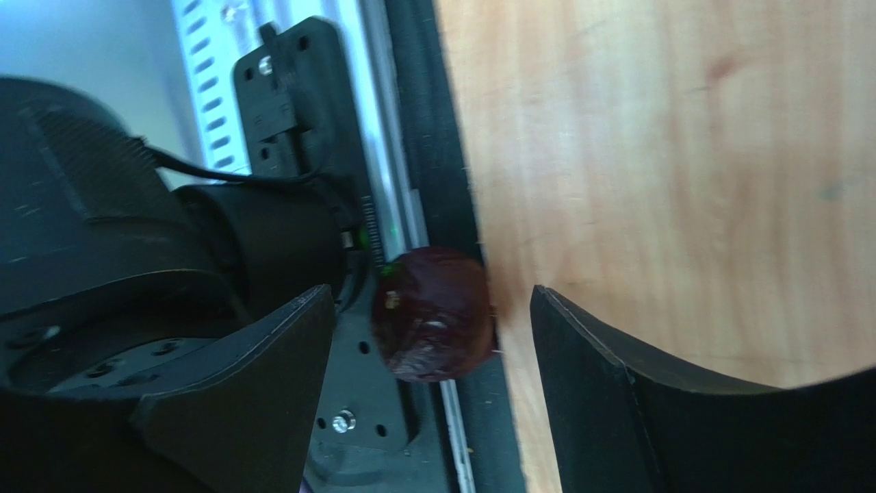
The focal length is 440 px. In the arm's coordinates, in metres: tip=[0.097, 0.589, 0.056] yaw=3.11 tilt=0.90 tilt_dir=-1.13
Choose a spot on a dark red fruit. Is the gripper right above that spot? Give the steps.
Dark red fruit: at (430, 307)
Spot straight below the gripper: (444, 290)
Gap right in the picture ≈ -0.005 m
Gap up in the picture ≈ -0.006 m
Picture right, in the arm's axes = (cos(yaw), sin(yaw)) = (cos(3.11), sin(3.11)) = (-1.000, 0.032)
Picture up, in the arm's axes = (-sin(yaw), cos(yaw)) = (-0.032, -1.000)
Move = gap right × picture right + gap up × picture up = -0.005 × (-1.000, 0.032) + (-0.006) × (-0.032, -1.000) = (0.005, 0.006) m
Goal = tip + move = (0.097, 0.589) + (0.005, 0.006) = (0.102, 0.595) m
Distance to move = √(0.005² + 0.006²) = 0.008 m
Lined up (within 0.02 m)? 0.008 < 0.02, so yes
